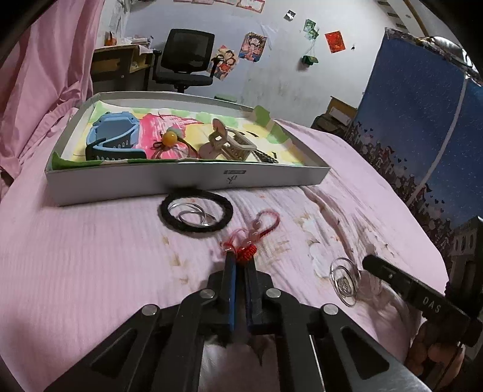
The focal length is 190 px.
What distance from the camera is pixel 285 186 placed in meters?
0.235

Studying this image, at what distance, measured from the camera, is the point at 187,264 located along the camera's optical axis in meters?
0.102

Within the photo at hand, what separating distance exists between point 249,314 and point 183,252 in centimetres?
5.7

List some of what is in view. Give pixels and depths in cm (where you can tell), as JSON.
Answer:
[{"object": "red cord bracelet", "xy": [252, 238]}, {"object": "white tray", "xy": [187, 178], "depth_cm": 14.8}, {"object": "orange-bead tie", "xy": [170, 139]}, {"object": "pink bedspread", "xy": [91, 266], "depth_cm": 7.7}, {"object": "blue watch", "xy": [115, 137], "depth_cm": 12.7}, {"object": "black hair tie", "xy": [196, 211]}]

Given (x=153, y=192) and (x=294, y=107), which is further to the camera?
(x=294, y=107)

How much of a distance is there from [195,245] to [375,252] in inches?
8.66

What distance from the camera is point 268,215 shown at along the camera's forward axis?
170mm

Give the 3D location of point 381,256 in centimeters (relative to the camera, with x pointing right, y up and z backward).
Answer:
(19.0, -6.3, -18.7)

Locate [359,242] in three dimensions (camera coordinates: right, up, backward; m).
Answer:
(0.154, -0.041, -0.198)

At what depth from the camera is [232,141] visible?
19.5cm

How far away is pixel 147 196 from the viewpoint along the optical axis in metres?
0.139

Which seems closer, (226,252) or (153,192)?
(226,252)

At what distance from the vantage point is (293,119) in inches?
92.31

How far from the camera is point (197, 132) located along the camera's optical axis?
10.11 inches

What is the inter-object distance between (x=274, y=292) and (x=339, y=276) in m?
0.113

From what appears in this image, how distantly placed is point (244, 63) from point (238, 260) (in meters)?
2.256

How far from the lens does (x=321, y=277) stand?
0.463 ft

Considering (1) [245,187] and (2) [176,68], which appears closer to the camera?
(1) [245,187]
